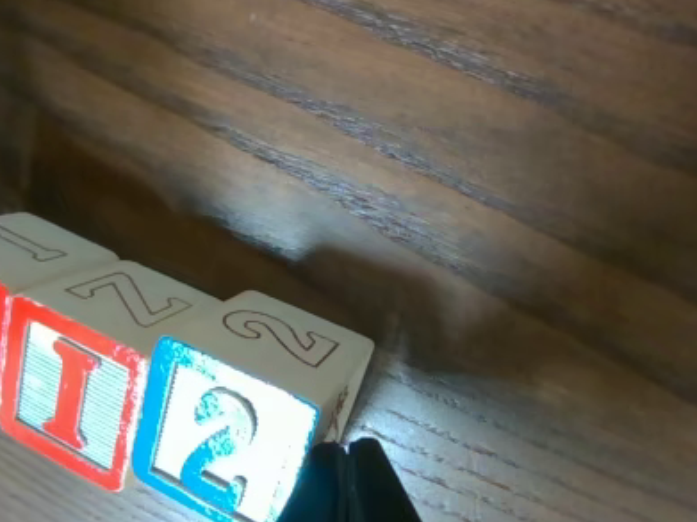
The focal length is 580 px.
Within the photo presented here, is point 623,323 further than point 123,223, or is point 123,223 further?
point 123,223

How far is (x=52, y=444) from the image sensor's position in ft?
0.333

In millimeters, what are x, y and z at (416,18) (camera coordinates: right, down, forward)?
(11, -41, 99)

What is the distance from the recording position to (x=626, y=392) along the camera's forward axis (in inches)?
3.97

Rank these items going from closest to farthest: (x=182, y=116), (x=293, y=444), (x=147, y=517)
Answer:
(x=293, y=444), (x=182, y=116), (x=147, y=517)

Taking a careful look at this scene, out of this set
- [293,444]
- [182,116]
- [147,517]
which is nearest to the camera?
[293,444]

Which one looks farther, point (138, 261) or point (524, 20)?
point (138, 261)

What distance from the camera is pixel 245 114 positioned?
0.367 feet

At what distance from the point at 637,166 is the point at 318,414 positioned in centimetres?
6.4

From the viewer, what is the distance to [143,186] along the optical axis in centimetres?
12.2

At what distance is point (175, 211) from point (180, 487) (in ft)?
0.182

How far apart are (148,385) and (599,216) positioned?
0.259 ft

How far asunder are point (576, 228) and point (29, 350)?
9.6 centimetres

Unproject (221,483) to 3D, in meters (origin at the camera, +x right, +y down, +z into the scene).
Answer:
(-0.020, 0.036, 0.092)

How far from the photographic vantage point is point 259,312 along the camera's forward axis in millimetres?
108

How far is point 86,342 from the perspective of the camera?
0.095 metres

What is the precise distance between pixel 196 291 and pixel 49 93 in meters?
0.055

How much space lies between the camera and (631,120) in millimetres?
92

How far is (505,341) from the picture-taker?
10.6 cm

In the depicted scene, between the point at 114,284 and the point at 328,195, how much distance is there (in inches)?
1.75

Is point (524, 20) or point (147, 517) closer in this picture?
point (524, 20)

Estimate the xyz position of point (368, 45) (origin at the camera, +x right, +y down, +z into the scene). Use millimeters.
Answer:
(3, -38, 102)

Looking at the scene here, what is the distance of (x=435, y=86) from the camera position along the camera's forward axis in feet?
0.329
